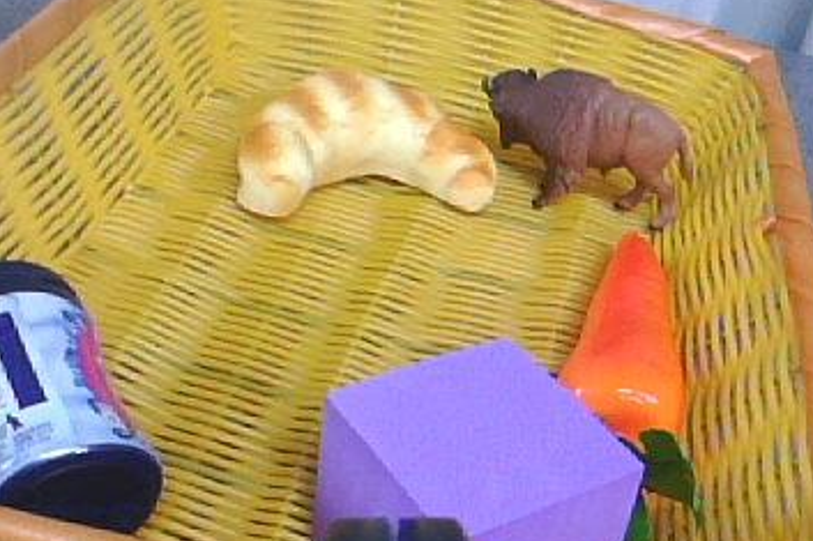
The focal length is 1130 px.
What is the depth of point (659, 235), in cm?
48.5
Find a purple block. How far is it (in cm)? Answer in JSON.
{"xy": [470, 433], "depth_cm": 29.0}
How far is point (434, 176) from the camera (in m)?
0.476
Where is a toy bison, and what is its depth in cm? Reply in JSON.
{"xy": [576, 120], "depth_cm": 46.7}
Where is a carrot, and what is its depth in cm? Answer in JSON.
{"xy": [622, 369], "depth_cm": 35.2}
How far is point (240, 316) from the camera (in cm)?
40.6
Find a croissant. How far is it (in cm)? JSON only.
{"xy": [346, 123], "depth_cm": 46.1}
